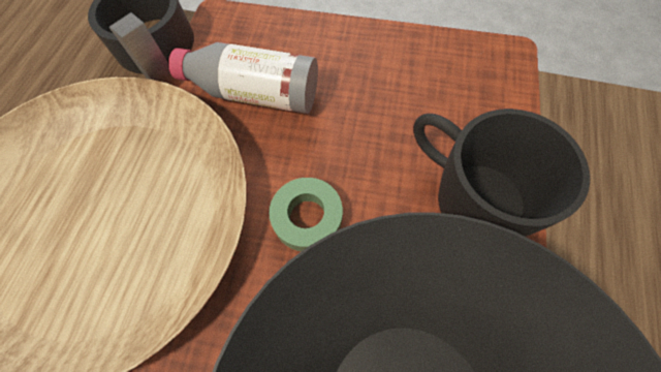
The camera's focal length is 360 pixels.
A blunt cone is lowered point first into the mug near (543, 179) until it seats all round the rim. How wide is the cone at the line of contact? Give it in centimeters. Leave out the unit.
8.4
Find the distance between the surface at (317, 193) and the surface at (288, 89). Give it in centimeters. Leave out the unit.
10.0
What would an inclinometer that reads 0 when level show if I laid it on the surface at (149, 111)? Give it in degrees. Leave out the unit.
29
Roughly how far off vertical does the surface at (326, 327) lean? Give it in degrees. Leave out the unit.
32
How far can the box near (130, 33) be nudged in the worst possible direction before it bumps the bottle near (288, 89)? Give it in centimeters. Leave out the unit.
0.6
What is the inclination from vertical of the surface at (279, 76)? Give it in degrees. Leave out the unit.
59
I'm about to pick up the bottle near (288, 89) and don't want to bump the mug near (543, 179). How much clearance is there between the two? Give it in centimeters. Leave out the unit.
10.2
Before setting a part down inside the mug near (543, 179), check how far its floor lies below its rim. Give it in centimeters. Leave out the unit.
7.3
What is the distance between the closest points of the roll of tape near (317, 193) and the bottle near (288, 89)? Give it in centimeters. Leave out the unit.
6.9
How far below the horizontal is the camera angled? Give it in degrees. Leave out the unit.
66
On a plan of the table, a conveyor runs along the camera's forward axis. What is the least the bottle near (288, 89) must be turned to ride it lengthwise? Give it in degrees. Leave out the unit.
74
